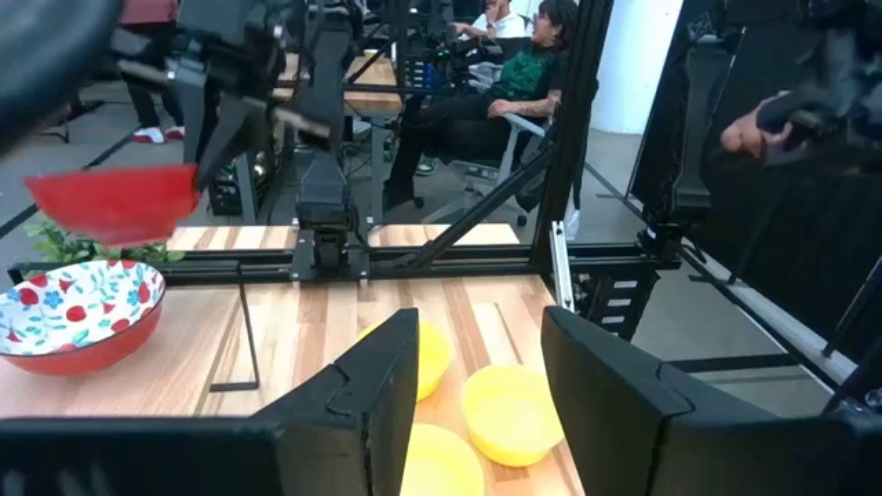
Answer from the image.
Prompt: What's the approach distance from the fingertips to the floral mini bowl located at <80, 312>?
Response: 23.6 cm

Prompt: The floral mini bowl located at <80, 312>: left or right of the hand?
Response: left

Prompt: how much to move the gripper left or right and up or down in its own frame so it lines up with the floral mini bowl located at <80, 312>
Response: left 31.9 cm / down 12.0 cm

